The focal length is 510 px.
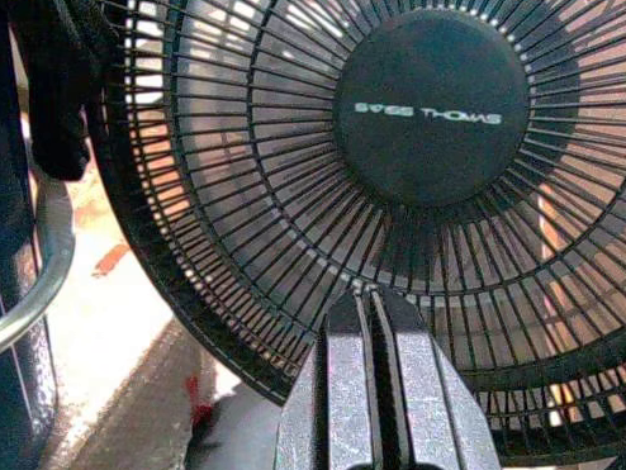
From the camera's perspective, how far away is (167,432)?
1.480 ft

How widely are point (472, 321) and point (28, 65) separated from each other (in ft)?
0.723

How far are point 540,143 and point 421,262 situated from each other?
74 mm

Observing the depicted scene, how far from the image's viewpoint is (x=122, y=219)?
256 millimetres

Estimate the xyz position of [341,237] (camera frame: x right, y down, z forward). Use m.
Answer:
(0.014, 0.001, 0.254)

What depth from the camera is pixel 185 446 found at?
0.500 m

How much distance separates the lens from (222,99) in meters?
0.245

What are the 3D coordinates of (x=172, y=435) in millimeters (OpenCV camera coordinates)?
(-127, 181, 464)

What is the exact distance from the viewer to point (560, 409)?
234 mm

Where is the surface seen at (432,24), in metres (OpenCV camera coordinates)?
(0.048, -0.084, 0.206)

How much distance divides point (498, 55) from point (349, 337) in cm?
16.3

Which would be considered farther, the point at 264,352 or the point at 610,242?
the point at 264,352

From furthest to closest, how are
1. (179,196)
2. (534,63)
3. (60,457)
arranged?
1. (60,457)
2. (179,196)
3. (534,63)

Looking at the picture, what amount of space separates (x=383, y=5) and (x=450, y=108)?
1.97 inches

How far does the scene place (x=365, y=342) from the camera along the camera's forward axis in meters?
0.085

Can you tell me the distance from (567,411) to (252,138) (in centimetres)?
19.3

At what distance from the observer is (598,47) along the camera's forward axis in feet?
0.651

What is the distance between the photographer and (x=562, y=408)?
23.4cm

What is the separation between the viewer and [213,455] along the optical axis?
510mm

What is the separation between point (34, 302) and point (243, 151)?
0.388 ft

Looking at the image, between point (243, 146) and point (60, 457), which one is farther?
point (60, 457)

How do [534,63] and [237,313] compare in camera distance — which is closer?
[534,63]

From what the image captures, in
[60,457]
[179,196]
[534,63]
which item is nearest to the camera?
[534,63]
